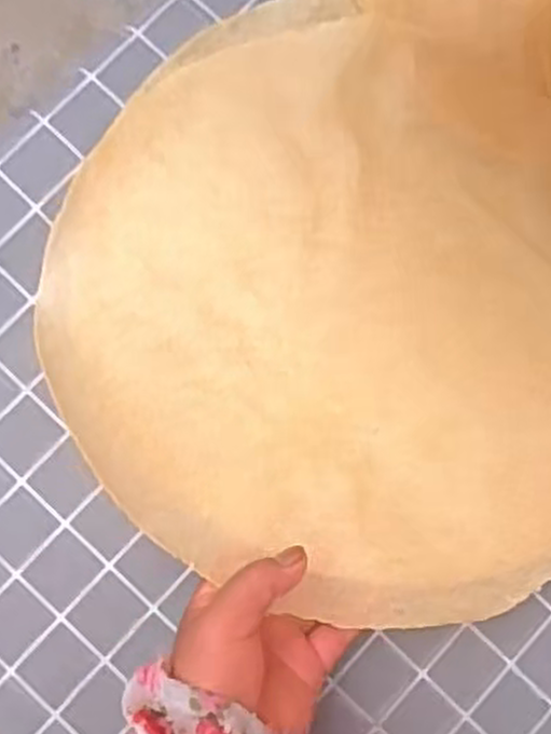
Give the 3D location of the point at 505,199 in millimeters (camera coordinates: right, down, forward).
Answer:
(138, -100, 520)

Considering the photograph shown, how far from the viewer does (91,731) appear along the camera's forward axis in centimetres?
46.6

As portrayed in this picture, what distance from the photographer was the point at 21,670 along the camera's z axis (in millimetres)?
476

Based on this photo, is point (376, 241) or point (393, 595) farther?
point (376, 241)

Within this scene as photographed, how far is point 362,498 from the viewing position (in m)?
0.47

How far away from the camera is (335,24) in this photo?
0.55 metres

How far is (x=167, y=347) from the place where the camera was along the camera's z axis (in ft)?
1.66

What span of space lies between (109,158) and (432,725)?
379mm

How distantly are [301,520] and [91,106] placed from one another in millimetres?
281

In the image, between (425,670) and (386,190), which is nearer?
(425,670)

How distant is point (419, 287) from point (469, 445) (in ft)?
0.32

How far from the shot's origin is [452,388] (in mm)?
504

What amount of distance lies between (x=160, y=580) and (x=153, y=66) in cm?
30.5

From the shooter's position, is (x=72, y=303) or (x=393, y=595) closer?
(x=393, y=595)

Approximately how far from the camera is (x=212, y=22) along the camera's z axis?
0.55 m

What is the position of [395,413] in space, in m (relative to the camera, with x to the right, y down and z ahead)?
(0.070, 0.027, 0.498)

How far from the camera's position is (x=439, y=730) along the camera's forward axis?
46.2 centimetres

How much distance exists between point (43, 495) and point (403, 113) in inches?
12.19

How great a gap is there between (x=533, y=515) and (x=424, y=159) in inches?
8.77

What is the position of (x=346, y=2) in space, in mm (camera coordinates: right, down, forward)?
(45, -219, 552)

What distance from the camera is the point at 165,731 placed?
0.36m
